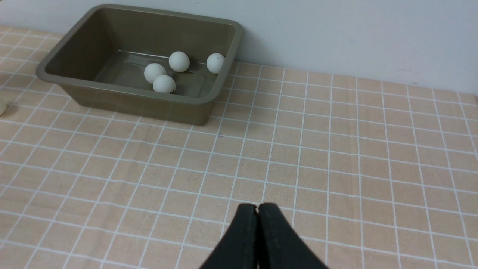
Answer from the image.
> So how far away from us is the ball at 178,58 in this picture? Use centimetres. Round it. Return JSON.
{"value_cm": 65}
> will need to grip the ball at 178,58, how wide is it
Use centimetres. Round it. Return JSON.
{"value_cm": 4}
